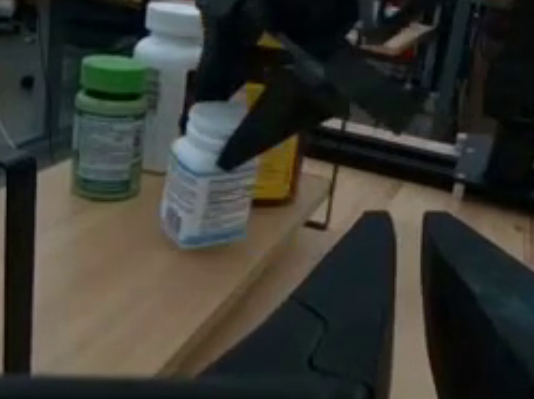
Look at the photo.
Estimate the green bottle @ x=110, y=127's real width, not how big it looks in the image.
Answer: 0.047 m
I'm wondering how far the green bottle @ x=110, y=127 is from the small white medicine bottle @ x=206, y=185.
Answer: 0.093 m
From end to end, how long is the green bottle @ x=110, y=127?
Answer: 0.101 m
depth of the small white medicine bottle @ x=206, y=185
Answer: 0.430 m
